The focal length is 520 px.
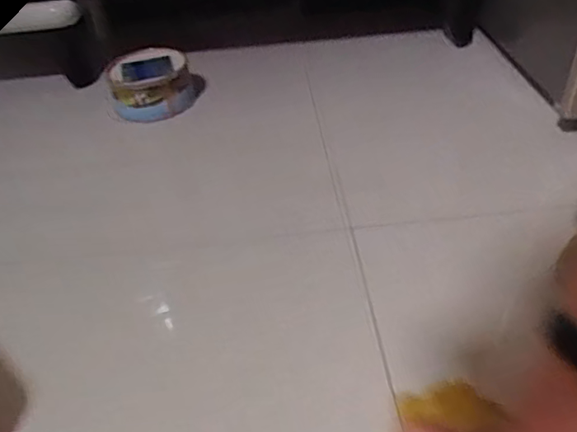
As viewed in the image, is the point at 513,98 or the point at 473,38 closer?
the point at 473,38

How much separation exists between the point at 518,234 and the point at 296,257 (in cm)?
25.3

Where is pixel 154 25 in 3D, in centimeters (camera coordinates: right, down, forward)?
(-27.9, -39.8, 108.6)

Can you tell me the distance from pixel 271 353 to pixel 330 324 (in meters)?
0.069

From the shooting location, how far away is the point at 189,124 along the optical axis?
91.1 centimetres

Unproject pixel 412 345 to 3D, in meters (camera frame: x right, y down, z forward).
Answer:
(0.116, 0.121, 0.488)

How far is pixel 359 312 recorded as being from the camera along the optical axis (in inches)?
21.28

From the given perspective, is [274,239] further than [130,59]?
No

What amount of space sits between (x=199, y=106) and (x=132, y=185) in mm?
206

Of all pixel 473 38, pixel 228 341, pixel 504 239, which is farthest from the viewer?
pixel 473 38

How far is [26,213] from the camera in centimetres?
99.3

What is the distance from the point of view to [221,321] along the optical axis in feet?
1.805

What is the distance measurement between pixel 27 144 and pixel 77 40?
0.698 feet

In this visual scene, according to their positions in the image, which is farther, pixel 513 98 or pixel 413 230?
pixel 513 98

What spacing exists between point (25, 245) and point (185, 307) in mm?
620

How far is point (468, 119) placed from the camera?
1.254m

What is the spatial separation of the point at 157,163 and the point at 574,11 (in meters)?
0.969

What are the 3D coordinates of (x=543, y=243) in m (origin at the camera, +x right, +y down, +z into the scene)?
(0.278, 0.030, 0.567)

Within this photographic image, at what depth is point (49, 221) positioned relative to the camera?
1.016m

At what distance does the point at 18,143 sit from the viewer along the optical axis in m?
0.908

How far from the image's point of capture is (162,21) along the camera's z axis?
1075mm

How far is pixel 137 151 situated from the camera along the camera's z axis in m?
0.923

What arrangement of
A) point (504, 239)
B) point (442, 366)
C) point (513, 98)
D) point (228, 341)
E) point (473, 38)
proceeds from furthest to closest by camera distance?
point (513, 98) > point (473, 38) > point (504, 239) > point (228, 341) > point (442, 366)
